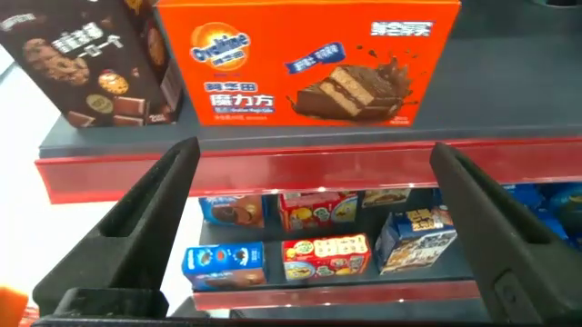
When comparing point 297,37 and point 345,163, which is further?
point 345,163

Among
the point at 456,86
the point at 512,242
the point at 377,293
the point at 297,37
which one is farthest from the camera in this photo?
the point at 377,293

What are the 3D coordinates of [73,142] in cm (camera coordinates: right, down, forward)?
(-17.1, -1.8, 23.1)

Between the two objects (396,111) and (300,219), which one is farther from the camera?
(300,219)

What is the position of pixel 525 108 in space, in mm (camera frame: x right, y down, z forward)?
(188, -46, 237)

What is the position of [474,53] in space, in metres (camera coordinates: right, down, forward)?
(0.179, -0.110, 0.290)

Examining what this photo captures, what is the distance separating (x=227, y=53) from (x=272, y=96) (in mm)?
43

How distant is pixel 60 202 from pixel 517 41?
45.2cm

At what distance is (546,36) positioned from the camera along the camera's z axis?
0.30 metres

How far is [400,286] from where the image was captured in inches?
20.87

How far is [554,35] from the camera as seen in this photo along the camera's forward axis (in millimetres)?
306

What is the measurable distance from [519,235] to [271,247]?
51.6cm

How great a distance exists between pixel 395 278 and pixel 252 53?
0.48 metres

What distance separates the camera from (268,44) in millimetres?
183

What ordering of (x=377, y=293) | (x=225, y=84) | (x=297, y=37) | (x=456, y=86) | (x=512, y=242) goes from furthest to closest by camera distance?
1. (x=377, y=293)
2. (x=456, y=86)
3. (x=225, y=84)
4. (x=297, y=37)
5. (x=512, y=242)

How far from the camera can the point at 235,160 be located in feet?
0.75

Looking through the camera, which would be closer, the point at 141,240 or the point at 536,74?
the point at 141,240

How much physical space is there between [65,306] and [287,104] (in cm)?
18.1

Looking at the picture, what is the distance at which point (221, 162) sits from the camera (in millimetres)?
229

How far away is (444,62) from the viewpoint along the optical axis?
282mm

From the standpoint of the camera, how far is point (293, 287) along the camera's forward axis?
528 millimetres

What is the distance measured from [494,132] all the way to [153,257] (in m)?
0.24

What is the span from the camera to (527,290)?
73mm
